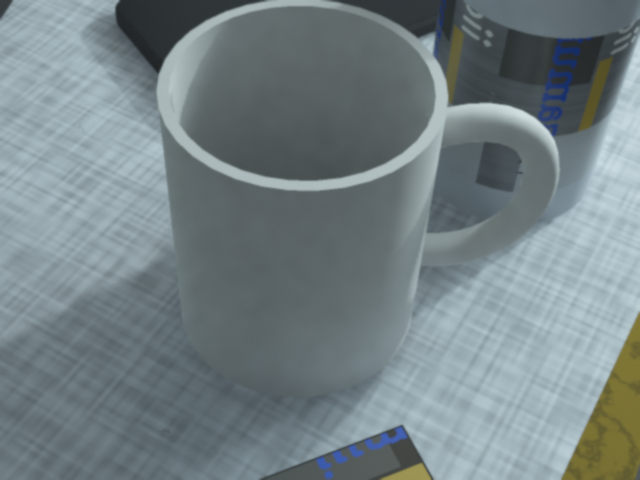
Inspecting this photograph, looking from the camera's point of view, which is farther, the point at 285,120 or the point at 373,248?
the point at 285,120

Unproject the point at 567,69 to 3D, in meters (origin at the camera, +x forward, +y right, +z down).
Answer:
(0.291, 0.071, -0.049)

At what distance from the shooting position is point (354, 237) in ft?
0.80

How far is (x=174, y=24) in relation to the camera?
0.39m

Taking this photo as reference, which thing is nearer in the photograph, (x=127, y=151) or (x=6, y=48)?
(x=127, y=151)

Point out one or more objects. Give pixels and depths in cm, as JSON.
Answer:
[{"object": "mug", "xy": [323, 245], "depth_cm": 24.3}]

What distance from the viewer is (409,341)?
0.31 meters

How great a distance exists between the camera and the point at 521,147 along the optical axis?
26.9cm

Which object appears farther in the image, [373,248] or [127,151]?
[127,151]

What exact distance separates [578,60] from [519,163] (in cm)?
4.2

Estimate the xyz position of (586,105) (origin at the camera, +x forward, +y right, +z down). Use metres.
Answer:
(0.304, 0.080, -0.040)

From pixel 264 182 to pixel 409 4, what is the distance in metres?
0.20

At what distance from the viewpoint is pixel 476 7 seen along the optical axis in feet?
0.95

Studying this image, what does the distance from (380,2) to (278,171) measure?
119 millimetres

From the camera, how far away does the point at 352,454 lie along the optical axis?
0.20 metres

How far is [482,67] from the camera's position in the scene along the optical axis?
0.981 feet

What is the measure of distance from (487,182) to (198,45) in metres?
0.11

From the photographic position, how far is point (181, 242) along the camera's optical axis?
26.9 cm
